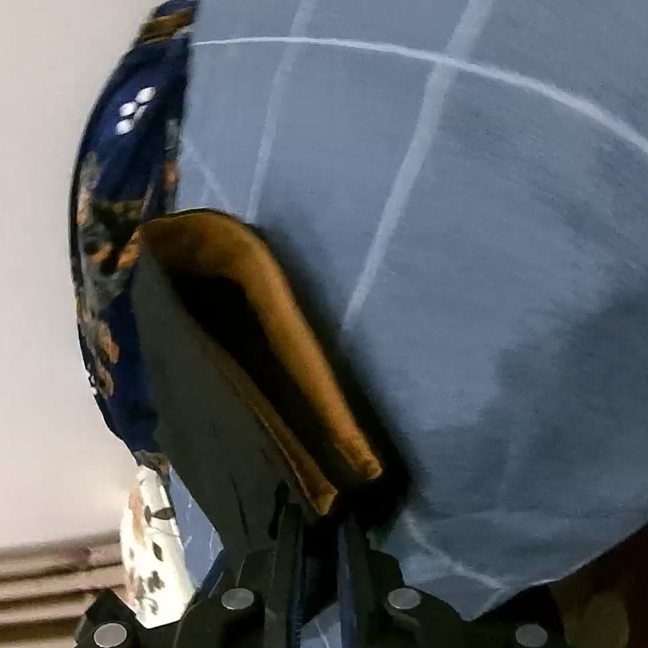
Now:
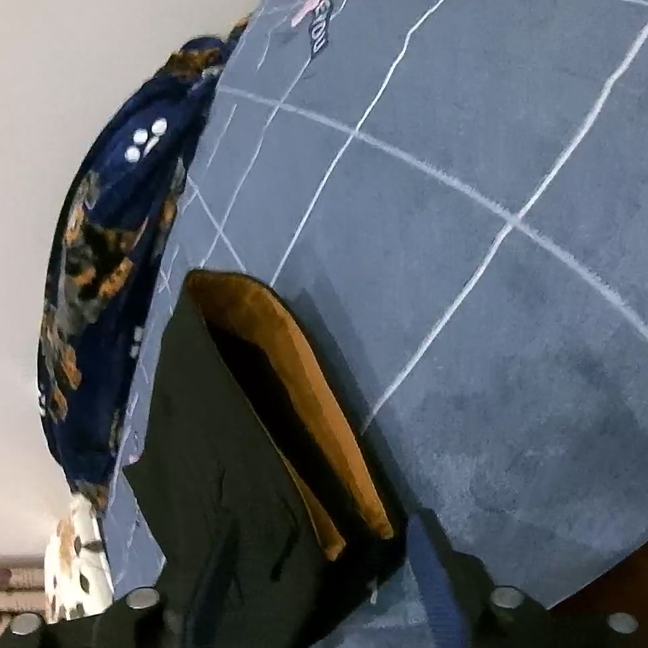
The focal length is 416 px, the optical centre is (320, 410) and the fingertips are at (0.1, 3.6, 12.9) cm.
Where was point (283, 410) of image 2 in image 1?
[263, 347]
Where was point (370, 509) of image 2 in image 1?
[352, 445]
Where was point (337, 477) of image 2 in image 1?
[316, 413]
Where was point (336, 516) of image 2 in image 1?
[321, 461]
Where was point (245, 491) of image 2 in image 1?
[231, 445]
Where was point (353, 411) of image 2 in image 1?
[327, 332]
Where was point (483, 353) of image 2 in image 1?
[443, 228]
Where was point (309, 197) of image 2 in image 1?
[265, 117]
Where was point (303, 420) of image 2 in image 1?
[278, 354]
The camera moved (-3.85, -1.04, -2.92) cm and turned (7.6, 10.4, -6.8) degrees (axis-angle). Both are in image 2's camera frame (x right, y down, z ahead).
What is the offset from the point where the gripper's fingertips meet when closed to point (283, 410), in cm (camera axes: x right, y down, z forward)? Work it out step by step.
Match in image 1: (263, 347)
Lens distortion: small
Corrected for the turn = (263, 347) rotated by (-7.6, -10.4, 6.8) degrees = (189, 390)
Disparity in x = 189 − 283 = -94 px
Pixels from centre = 189 − 320 = -131 px
Depth = (focal length × move right − pixels from centre × move ahead) ÷ disparity = (416 × (-3.85) − (-131) × (-2.92)) ÷ (-94) = (-1601.6 − 382.52) ÷ (-94) = -1984.12 ÷ (-94) = 21.1 cm
Right of the camera = (x − centre x) × depth ÷ focal length = (283 − 320) × 21.1 ÷ 416 = -1.9 cm
Down from the camera = (y − centre y) × depth ÷ focal length = (410 − 410) × 21.1 ÷ 416 = 0.0 cm
Offset = (right, down, depth) − fingertips = (-1.9, 0.0, 21.1) − (0.1, 3.6, 12.9) = (-2.0, -3.6, 8.2) cm
If I closed now, would that point be between the fingertips? no
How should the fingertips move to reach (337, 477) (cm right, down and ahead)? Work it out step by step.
Match in image 1: (316, 413)
Lens distortion: small
Corrected for the turn = (316, 413) rotated by (-7.6, -10.4, 6.8) degrees = (235, 464)
Disparity in x = 235 − 337 = -102 px
Pixels from centre = 235 − 320 = -85 px
Depth = (focal length × move right − pixels from centre × move ahead) ÷ disparity = (416 × (-3.85) − (-85) × (-2.92)) ÷ (-102) = (-1601.6 − 248.2) ÷ (-102) = -1849.8 ÷ (-102) = 18.1 cm
Right of the camera = (x − centre x) × depth ÷ focal length = (337 − 320) × 18.1 ÷ 416 = 0.7 cm
Down from the camera = (y − centre y) × depth ÷ focal length = (477 − 410) × 18.1 ÷ 416 = 2.9 cm
Offset = (right, down, depth) − fingertips = (0.7, 2.9, 18.1) − (0.1, 3.6, 12.9) = (0.6, -0.7, 5.2) cm
If I closed now, would that point be between the fingertips? no
